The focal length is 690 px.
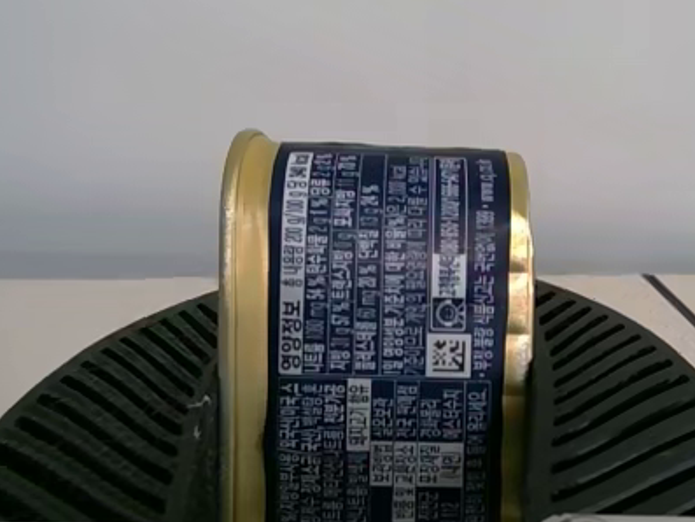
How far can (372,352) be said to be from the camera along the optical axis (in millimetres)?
102

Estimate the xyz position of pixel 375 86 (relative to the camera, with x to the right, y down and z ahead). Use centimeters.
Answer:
(1.9, -10.9, 43.3)

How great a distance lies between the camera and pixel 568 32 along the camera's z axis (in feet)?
1.49

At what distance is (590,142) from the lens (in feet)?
1.72

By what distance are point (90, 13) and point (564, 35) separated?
0.29 metres

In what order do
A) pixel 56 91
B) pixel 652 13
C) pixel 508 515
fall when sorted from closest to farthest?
pixel 508 515 → pixel 56 91 → pixel 652 13

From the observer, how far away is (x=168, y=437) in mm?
92

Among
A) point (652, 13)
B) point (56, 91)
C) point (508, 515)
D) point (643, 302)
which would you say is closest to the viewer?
point (508, 515)

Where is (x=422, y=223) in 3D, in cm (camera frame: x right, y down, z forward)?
(1.2, -0.6, 10.3)

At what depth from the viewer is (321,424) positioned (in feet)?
0.34

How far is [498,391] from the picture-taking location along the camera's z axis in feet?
0.33

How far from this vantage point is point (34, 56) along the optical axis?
0.36 metres

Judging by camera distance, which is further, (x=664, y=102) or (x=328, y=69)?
(x=664, y=102)

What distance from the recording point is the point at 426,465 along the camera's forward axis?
10.1 cm

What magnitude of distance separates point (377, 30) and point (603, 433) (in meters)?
0.36

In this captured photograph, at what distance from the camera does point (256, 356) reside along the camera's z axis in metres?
0.10

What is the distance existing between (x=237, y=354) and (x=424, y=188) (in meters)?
0.04

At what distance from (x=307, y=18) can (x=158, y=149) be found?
113 mm

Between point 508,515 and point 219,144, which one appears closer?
point 508,515

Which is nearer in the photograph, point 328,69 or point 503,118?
point 328,69

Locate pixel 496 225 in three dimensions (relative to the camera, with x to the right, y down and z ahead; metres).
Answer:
(0.023, -0.005, 0.103)

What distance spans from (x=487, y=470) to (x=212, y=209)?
36.3cm

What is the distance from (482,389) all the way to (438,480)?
15 mm
